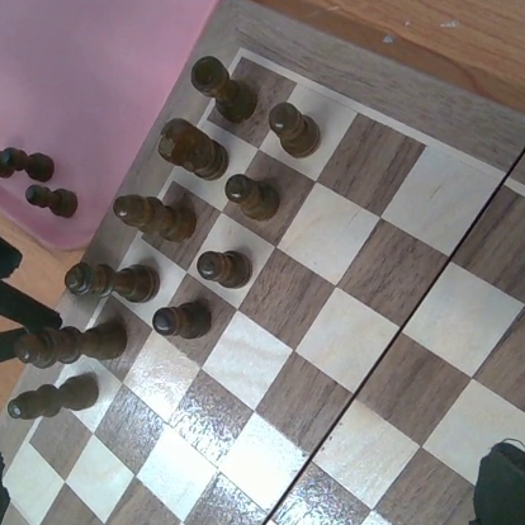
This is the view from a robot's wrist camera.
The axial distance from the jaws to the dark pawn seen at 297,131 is 4.6 in.
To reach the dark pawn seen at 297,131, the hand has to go right.
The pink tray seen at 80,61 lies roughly 10.3 in from the fingertips.
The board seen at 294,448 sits 4.2 in from the gripper's fingertips.
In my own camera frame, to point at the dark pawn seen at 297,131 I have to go up.
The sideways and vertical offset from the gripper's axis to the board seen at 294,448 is 0.8 in right and 2.8 in down.
